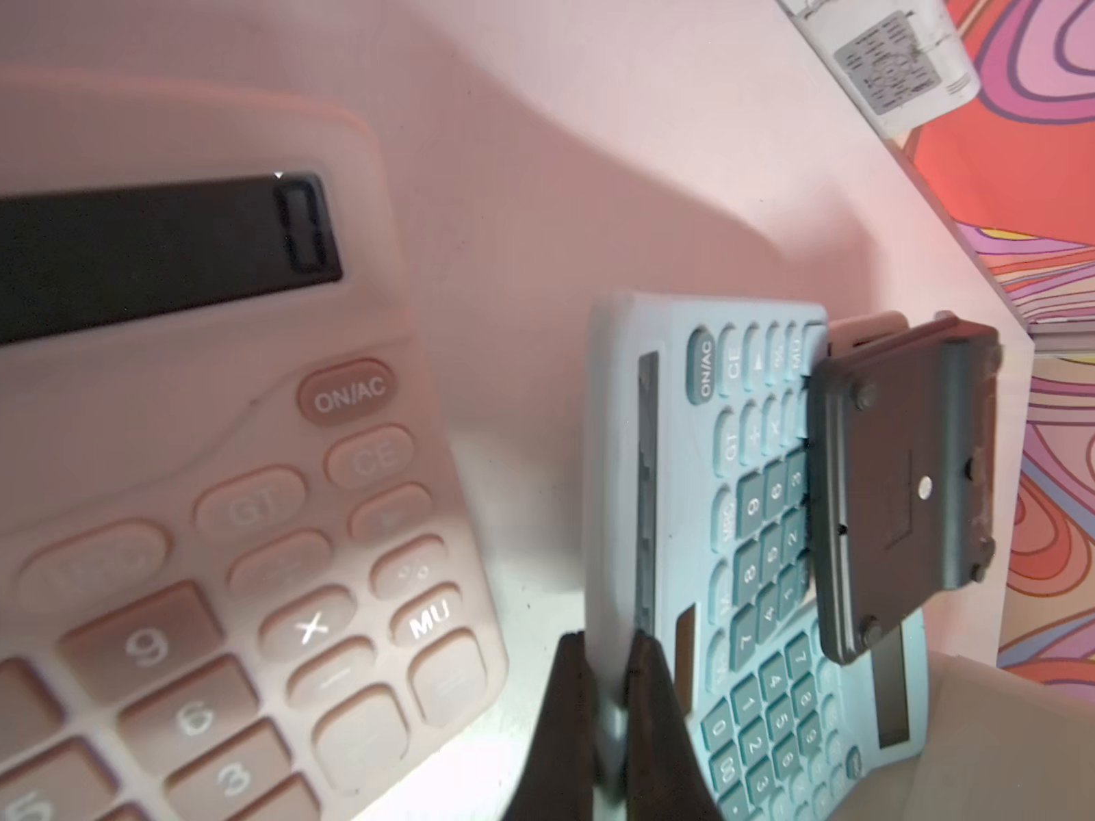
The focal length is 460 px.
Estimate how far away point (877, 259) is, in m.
0.289
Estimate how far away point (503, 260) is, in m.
0.140
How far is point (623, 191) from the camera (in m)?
0.165
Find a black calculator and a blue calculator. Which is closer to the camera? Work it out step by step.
Black calculator: at (901, 497), depth ≈ 18.9 cm
Blue calculator: at (661, 497), depth ≈ 10.3 cm
Compare the depths: 10.3 < 18.9
Answer: blue calculator
